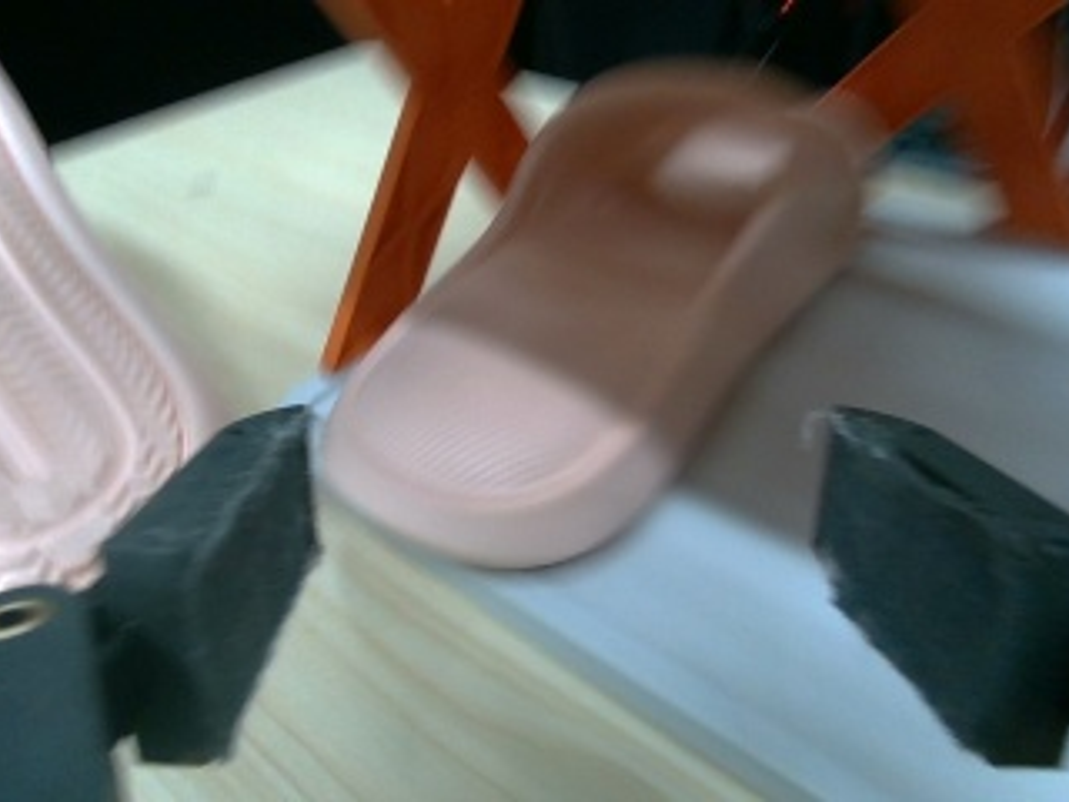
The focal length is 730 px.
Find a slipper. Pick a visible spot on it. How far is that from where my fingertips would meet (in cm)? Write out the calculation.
Where the fingertips would meet: at (560, 456), depth ≈ 11.2 cm
Slipper: at (536, 392), depth ≈ 18.1 cm
Forward = object depth - fingertip depth = 18.1 - 11.2 = 6.9 cm
Right of the fingertips ≈ 0.0 cm
Down from the fingertips ≈ -1.1 cm
Total distance = √(forward² + right² + down²) = √(6.9² + 0.0² + (-1.1)²) = 7.0 cm
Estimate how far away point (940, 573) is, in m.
0.073
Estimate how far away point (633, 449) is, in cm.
17.6
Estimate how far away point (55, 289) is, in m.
0.200
